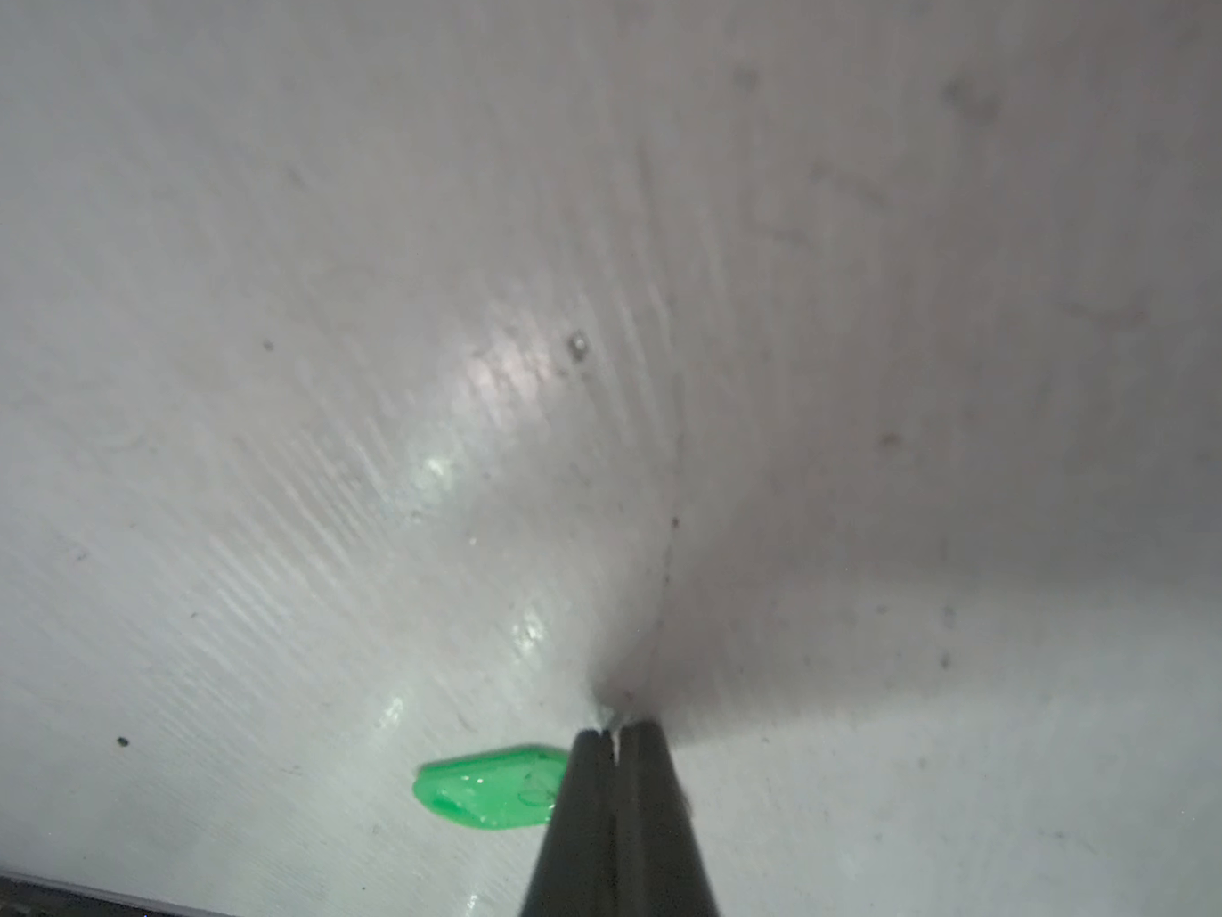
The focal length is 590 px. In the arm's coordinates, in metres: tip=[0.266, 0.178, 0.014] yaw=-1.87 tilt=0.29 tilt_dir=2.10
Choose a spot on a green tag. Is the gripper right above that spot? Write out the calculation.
Green tag: at (498, 789)
Going straight down, the gripper lands at: (593, 731)
Gap right in the picture ≈ -0.019 m
Gap up in the picture ≈ -0.028 m
Picture right, in the arm's axes = (cos(yaw), sin(yaw)) = (cos(-1.87), sin(-1.87)) = (-0.295, -0.956)
Picture up, in the arm's axes = (-sin(yaw), cos(yaw)) = (0.956, -0.295)
Move = gap right · picture right + gap up · picture up = -0.019 · (-0.295, -0.956) + (-0.028) · (0.956, -0.295) = (-0.021, 0.026) m
Target = tip + move = (0.266, 0.178) + (-0.021, 0.026) = (0.245, 0.204) m
Distance to move = √((-0.021)² + 0.026²) = 0.033 m
Lined up (within 0.02 m)? 0.033 ≥ 0.02, so no
